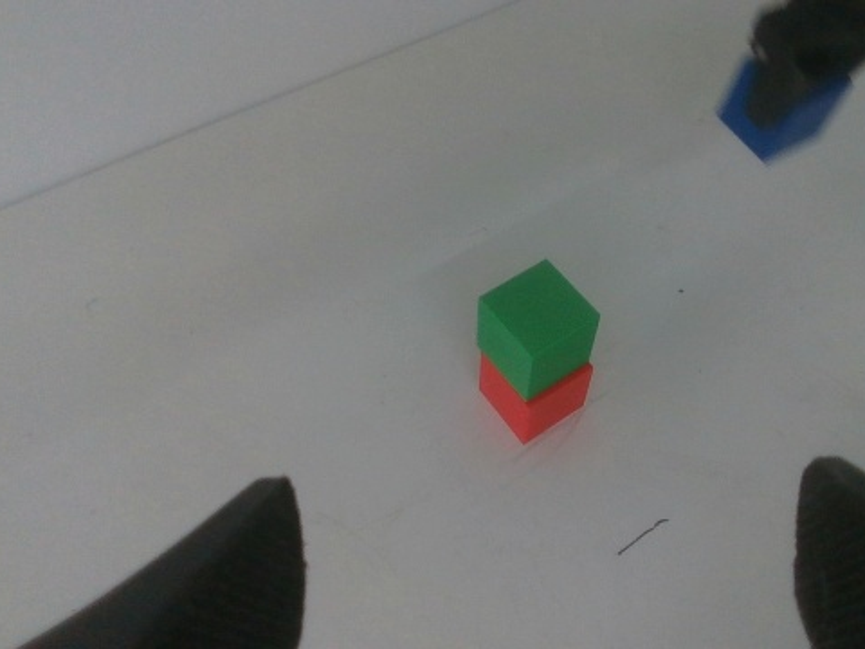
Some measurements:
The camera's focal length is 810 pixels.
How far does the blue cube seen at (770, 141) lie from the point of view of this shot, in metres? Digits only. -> 0.476
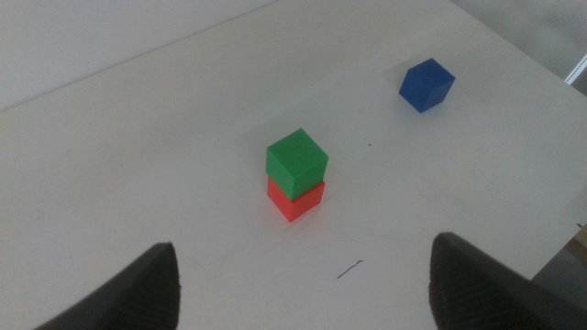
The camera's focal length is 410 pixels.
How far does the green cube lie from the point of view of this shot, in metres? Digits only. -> 0.452
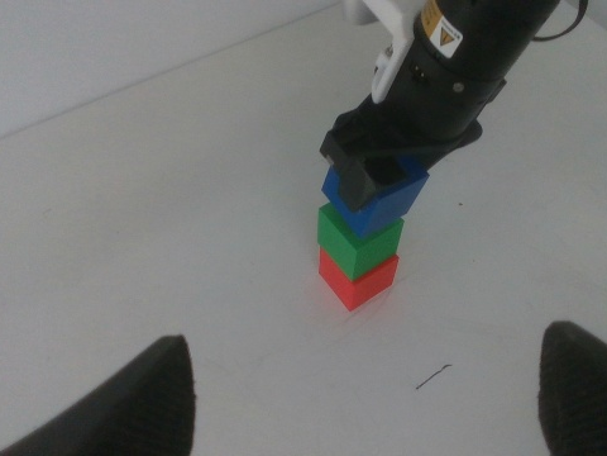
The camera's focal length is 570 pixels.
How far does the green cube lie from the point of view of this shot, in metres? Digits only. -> 0.448
